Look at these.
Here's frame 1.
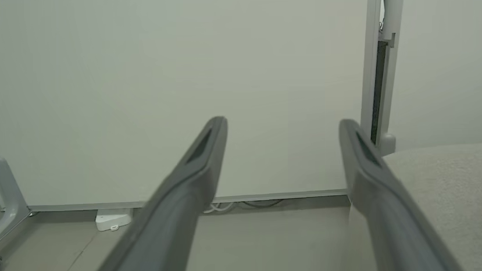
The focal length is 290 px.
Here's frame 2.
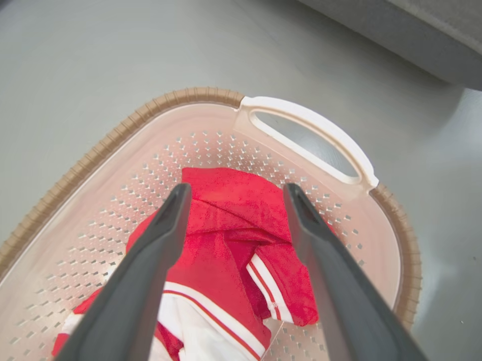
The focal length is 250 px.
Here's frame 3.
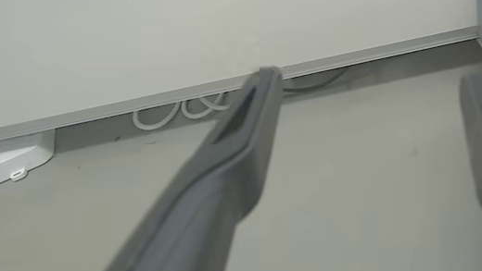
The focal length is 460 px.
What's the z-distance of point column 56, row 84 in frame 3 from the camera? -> 67.2 centimetres.
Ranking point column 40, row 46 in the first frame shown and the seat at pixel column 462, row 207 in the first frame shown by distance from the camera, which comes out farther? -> Point column 40, row 46 in the first frame shown.
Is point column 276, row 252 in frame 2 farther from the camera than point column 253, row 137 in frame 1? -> No.
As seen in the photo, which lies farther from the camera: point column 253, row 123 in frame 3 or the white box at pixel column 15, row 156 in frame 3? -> The white box at pixel column 15, row 156 in frame 3.
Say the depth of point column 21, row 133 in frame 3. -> 74.2 centimetres.
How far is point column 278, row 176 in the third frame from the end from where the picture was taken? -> 79.7 centimetres.
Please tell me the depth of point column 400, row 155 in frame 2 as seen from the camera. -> 35.0 centimetres.
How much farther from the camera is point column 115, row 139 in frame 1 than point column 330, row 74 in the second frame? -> 40.5 centimetres.
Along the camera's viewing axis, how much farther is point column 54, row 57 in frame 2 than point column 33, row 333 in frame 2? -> 18.0 centimetres.
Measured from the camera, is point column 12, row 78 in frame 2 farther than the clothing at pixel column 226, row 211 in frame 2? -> Yes.
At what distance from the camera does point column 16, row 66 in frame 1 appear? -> 72.5 centimetres.
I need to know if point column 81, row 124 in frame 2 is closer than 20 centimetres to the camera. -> No.
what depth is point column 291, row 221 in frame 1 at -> 83.2 centimetres.
